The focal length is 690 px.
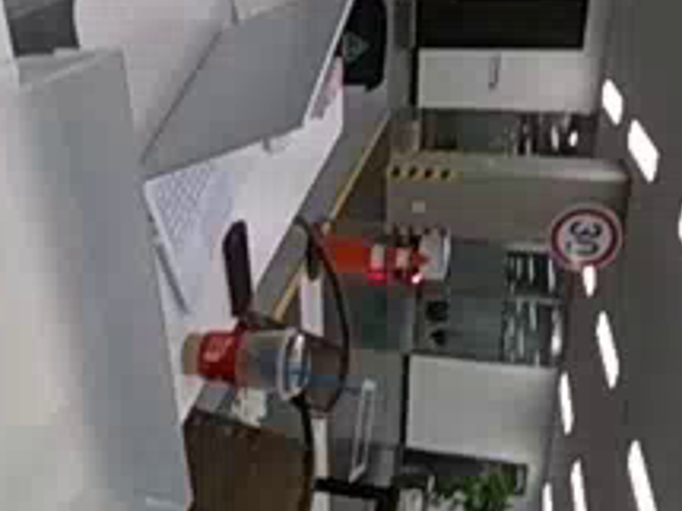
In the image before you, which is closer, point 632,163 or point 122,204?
point 122,204

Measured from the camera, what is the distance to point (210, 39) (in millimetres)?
1013

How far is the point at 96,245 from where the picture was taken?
42.7 centimetres

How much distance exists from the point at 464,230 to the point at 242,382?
25.479ft

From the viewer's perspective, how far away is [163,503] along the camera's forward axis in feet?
1.685

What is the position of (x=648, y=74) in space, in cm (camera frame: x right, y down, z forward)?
(319.2, -189.2, 730.4)

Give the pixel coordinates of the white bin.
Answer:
(157,325)

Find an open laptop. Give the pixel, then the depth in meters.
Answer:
[236, 80], 0.855 meters

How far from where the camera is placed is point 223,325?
1.138 metres

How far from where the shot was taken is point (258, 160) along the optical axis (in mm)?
1234

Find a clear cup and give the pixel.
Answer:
(268,360)

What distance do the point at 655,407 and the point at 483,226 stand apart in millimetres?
3086

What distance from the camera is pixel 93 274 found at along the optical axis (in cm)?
43.7

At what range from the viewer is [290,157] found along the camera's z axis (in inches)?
56.21

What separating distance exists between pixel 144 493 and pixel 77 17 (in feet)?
1.633

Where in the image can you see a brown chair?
(252, 477)

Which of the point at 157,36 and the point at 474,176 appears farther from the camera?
the point at 474,176

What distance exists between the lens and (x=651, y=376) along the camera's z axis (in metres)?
6.245

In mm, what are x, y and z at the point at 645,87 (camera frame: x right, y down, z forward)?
(3180, -1771, 7354)

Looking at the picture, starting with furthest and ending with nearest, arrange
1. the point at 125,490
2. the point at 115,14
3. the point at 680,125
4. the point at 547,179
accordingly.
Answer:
the point at 547,179, the point at 680,125, the point at 115,14, the point at 125,490

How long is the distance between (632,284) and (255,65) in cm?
700.4
